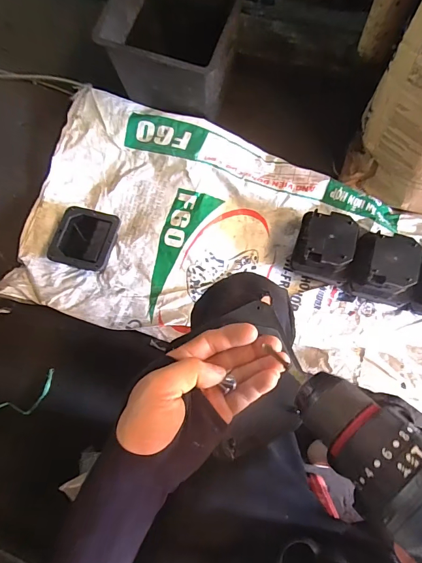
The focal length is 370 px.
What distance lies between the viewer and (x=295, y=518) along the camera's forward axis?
0.394 meters

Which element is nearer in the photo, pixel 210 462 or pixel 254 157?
pixel 210 462

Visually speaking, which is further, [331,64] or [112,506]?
[331,64]

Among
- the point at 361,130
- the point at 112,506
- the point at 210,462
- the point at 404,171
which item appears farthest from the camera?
the point at 361,130

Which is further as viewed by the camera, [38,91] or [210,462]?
[38,91]

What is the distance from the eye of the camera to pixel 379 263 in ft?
2.504

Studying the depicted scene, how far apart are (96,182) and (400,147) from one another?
2.374ft

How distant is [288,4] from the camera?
1.037 meters

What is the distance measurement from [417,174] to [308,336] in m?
0.421

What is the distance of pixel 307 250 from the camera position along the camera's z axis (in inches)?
31.07

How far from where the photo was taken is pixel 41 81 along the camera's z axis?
108.5cm

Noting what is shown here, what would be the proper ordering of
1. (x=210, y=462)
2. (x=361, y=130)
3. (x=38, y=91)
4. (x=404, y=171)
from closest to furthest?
1. (x=210, y=462)
2. (x=404, y=171)
3. (x=361, y=130)
4. (x=38, y=91)

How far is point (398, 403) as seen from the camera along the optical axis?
2.532 feet

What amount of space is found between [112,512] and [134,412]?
0.075m

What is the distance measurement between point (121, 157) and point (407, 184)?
0.679m

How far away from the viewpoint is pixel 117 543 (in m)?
0.255

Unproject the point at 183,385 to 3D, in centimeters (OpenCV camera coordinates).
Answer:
(-2.0, 7.7, 26.7)

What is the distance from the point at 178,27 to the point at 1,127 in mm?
531

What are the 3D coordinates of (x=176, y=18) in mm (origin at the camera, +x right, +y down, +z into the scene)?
(-78, -611, 927)

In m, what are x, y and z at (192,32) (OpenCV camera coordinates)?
(-0.041, -0.589, 0.937)

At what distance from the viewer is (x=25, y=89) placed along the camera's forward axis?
1.060m

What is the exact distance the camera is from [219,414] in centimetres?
28.8
